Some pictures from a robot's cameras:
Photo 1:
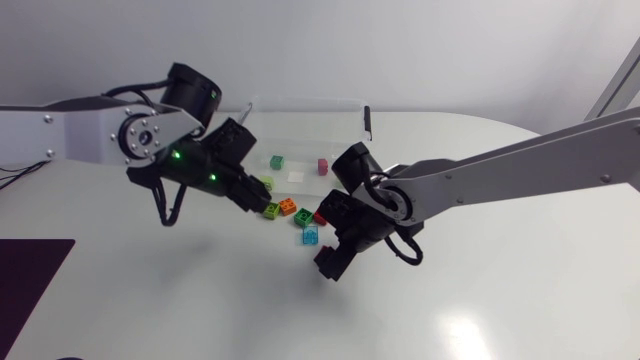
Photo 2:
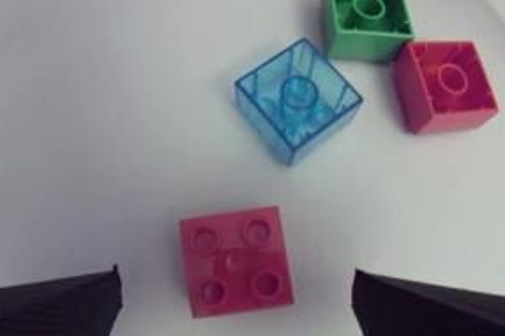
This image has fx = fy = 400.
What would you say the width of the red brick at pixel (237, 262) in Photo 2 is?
~3 cm
